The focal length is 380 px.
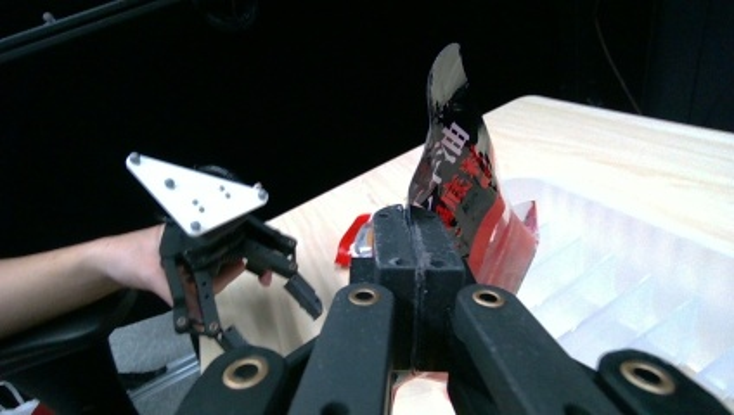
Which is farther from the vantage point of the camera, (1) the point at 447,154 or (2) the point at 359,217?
(2) the point at 359,217

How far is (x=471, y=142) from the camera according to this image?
113mm

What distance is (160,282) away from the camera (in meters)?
0.319

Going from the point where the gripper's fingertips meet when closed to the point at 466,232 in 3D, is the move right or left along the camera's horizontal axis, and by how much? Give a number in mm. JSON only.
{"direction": "right", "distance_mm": 24}

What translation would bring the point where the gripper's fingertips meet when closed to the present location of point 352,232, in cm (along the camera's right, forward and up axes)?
(-2.6, 33.6, -2.3)

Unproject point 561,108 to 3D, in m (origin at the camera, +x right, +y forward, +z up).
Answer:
(0.300, 0.576, 0.153)

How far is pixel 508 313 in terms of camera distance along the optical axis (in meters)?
0.065

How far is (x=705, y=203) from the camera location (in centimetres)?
34.3

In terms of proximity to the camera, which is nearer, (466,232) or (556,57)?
(466,232)

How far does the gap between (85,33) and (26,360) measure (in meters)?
0.794

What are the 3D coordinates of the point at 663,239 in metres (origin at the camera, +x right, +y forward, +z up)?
(0.175, 0.220, -0.019)

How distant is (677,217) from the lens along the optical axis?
338 mm

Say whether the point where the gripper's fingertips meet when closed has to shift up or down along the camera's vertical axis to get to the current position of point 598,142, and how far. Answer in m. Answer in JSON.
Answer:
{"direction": "up", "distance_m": 0.088}

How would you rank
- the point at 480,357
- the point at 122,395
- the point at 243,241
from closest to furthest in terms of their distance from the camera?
the point at 480,357 → the point at 243,241 → the point at 122,395

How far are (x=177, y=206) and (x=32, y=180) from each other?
99.8cm

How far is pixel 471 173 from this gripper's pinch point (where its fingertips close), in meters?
0.030

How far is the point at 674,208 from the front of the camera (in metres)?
0.348

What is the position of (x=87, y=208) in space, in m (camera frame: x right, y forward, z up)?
(-0.760, 1.017, -0.003)

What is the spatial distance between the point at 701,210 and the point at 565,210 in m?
0.166

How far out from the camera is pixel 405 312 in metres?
0.079

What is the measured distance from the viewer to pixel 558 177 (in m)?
0.437

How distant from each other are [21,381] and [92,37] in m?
0.791

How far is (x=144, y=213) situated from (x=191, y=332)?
937mm

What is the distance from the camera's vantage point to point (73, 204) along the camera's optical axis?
100.5 cm

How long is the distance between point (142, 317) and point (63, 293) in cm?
103.2

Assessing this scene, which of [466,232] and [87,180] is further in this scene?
[87,180]

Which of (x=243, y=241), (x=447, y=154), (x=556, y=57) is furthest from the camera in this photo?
(x=556, y=57)
